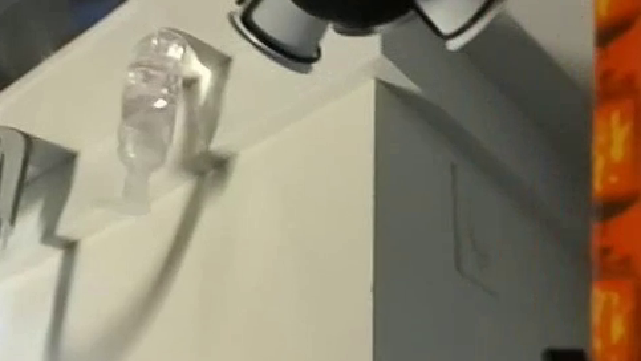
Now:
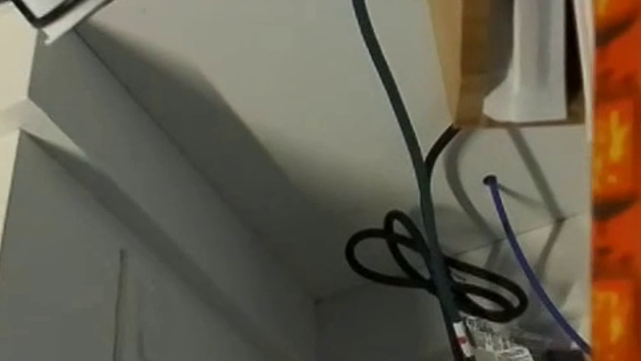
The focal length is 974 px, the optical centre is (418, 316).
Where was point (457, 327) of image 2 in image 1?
out of view
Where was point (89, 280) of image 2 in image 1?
[432, 192]
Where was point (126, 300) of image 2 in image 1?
[459, 205]
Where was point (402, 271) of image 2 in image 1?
out of view
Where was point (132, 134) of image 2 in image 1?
[451, 68]
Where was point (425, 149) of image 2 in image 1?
out of view
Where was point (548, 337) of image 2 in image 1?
out of view
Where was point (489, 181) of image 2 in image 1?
out of view
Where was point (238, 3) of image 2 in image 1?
out of view
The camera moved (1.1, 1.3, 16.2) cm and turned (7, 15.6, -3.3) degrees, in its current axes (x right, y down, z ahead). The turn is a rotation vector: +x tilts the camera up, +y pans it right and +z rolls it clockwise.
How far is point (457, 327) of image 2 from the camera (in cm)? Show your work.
Match in image 1: out of view, so can't triangulate
Depth by eye ≈ 81.6 cm
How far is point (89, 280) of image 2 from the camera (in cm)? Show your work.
Match in image 1: (432, 192)
Lens distortion: small
With the camera's turn undone = (432, 192) rotated by (-7, -15.6, 3.3) degrees = (166, 303)
Parallax in x = 166 − 89 = 77 px
Pixels from centre = 166 − 418 = -252 px
Depth = (focal length × move right − pixels from centre × move ahead) ÷ parallax = (974 × 1.1 − (-252) × 16.2) ÷ 77 = (1071.4 − (-4082.4)) ÷ 77 = 5153.8 ÷ 77 = 66.9 cm
